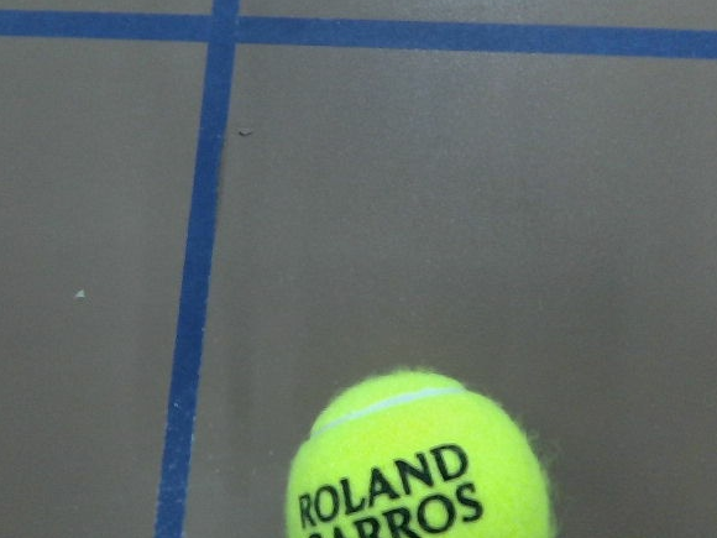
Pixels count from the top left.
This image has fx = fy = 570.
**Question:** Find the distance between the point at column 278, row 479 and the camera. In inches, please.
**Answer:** 7.6

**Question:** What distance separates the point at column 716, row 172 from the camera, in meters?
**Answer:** 0.193

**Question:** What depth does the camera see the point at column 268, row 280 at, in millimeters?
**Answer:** 199

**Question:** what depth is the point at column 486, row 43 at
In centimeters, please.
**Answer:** 20.0

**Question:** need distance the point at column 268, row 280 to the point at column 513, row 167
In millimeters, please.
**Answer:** 93

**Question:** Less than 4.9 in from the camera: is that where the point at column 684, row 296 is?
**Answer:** no

